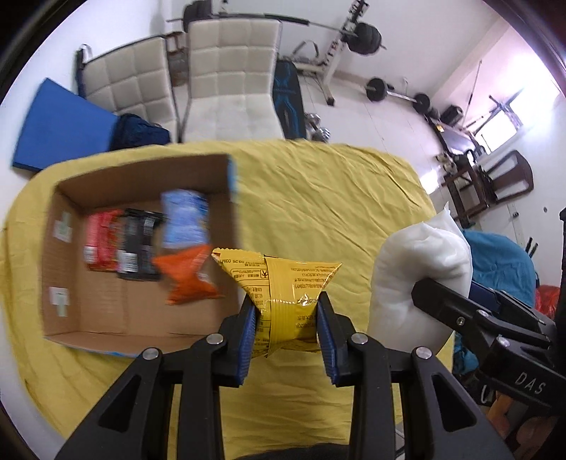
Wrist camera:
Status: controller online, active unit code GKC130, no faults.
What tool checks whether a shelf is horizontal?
A spirit level
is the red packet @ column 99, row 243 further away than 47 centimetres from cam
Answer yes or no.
No
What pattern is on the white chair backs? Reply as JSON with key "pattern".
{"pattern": "grid"}
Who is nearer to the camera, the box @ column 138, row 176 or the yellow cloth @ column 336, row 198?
The box
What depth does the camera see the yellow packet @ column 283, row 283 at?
Approximately 11 centimetres
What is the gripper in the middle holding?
A shiny yellow packet
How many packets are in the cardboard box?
Four
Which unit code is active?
GKC130
